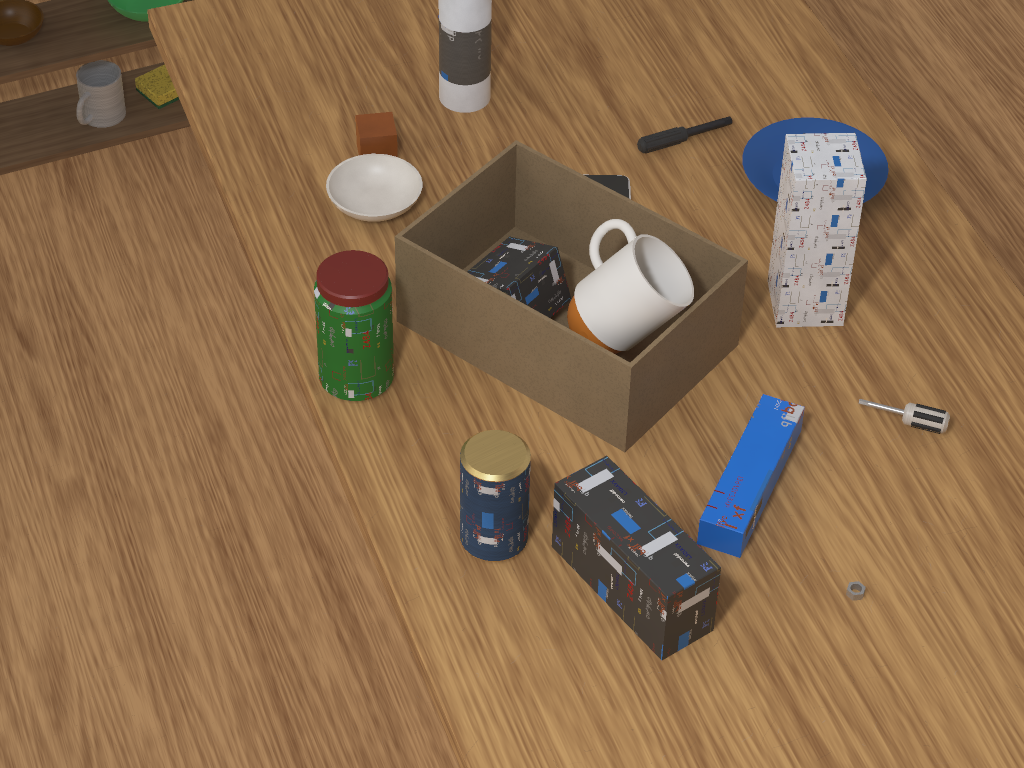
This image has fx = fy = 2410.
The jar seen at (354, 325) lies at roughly 8 ft from the camera.
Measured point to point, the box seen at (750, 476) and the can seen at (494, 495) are 1 ft apart.
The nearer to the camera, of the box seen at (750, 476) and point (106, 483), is the box seen at (750, 476).
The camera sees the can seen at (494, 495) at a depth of 7 ft.
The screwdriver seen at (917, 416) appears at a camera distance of 8 ft.
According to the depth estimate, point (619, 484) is 7 ft from the camera.
